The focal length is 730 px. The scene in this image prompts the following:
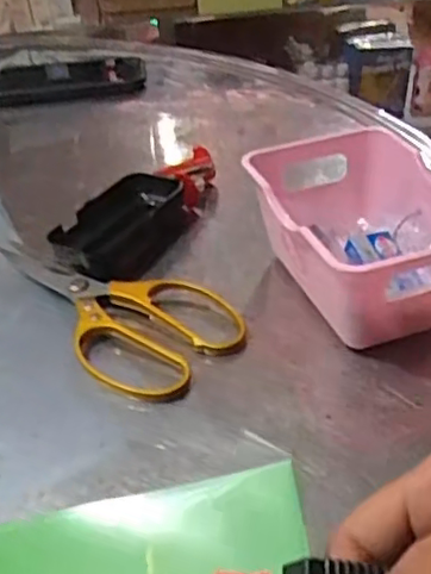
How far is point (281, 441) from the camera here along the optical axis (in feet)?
1.211

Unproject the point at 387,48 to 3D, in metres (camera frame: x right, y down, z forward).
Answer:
(0.491, -0.681, 2.066)

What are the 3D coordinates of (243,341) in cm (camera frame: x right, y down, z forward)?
(1.6, 3.2, 42.5)

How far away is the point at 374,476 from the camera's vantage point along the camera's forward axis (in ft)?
1.141

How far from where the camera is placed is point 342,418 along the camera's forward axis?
37.4cm

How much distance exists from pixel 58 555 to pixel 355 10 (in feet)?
6.847

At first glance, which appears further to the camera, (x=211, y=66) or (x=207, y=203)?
(x=211, y=66)

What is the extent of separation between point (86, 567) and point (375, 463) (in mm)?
166

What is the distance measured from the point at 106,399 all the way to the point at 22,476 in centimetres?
5.8

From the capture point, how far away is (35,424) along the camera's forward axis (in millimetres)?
389

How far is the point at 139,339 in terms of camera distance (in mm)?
433

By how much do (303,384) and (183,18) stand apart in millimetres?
1728

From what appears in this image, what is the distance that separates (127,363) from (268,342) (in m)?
0.082

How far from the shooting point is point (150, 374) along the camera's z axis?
41.2cm

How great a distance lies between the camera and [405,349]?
1.340 feet

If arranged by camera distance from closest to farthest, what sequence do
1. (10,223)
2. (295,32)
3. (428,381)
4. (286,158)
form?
(428,381), (286,158), (10,223), (295,32)

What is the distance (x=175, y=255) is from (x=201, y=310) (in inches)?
3.07

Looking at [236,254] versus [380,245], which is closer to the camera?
[380,245]

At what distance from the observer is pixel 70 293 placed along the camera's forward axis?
467mm

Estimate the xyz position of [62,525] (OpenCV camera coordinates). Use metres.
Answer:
(-0.051, 0.080, 0.246)

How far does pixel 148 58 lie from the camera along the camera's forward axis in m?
0.764

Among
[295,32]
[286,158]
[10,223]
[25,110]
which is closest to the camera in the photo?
[286,158]

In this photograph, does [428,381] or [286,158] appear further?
[286,158]
